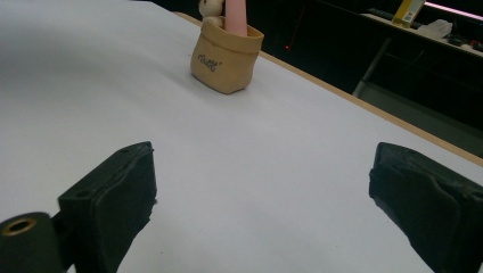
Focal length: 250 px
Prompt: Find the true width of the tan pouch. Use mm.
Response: 77mm

